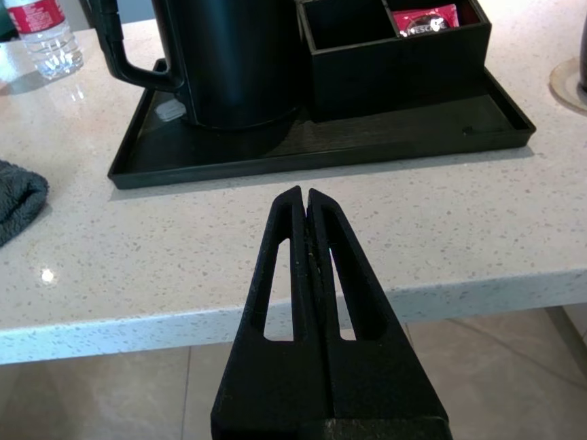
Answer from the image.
- Kindly provide the distance between the spot at pixel 555,339 and the spot at pixel 188,301. (Unit: mm) Roughly is fine.
= 1194
- What's the distance from my viewpoint to the spot at pixel 401,199 (mm)? Roughly is fine.
= 341
- Which sits in front relative to the camera, the spot at pixel 475,387 or the spot at pixel 520,20?
= spot at pixel 520,20
- Tell me which of the spot at pixel 9,135 and the spot at pixel 188,301 sits nearer to the lens.
= spot at pixel 188,301
- the depth at the spot at pixel 555,339 (mm)? Roughly is fine.
= 1181
- Range to the spot at pixel 62,430 (mm)? Roughly is fine.
= 1146
- Could you work out the distance between the spot at pixel 62,430 and the spot at pixel 401,199 (mm)? Roughly is fine.
= 1224
